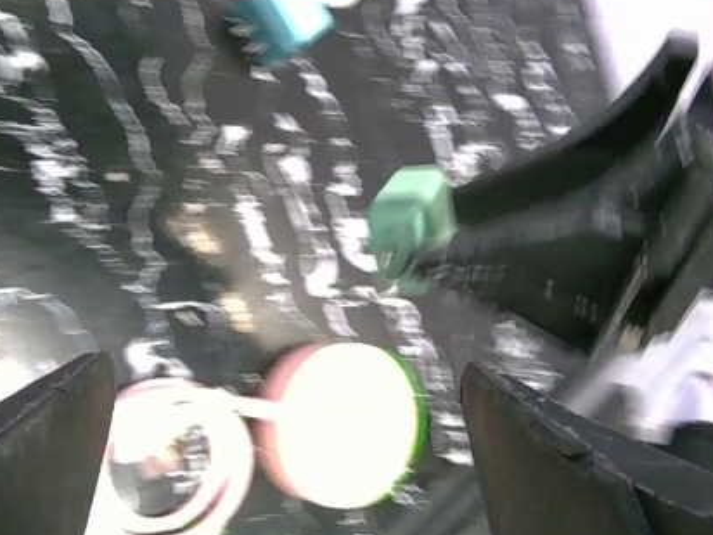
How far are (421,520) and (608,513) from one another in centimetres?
43.3

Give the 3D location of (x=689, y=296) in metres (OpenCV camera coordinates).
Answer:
(0.117, 0.011, 0.249)

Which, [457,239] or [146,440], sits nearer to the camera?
[457,239]

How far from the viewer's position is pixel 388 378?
0.435 meters

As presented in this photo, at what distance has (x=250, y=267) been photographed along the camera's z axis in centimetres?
40.9

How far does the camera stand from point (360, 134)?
0.477 m

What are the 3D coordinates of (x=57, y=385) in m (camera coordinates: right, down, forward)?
(-0.052, 0.020, 0.113)

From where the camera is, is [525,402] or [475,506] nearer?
[525,402]

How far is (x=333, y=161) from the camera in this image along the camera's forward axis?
0.459 meters

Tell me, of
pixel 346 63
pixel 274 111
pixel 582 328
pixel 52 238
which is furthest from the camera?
pixel 346 63

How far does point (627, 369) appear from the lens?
67.4 cm

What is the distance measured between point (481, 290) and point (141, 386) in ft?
0.622

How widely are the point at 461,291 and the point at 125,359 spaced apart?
7.26 inches

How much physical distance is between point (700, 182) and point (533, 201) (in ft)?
0.300

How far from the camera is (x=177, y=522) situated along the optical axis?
35.9 cm

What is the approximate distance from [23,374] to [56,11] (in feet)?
0.624

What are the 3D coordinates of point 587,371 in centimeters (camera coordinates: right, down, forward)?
(21.1, 9.6, 63.7)

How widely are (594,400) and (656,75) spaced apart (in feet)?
1.388

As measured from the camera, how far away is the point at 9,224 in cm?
32.0

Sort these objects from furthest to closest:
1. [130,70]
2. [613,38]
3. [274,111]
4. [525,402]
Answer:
[613,38], [274,111], [130,70], [525,402]

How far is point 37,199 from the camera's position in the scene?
33.0 cm

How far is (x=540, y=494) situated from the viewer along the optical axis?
0.338 feet

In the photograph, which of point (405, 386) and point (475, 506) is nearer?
point (405, 386)
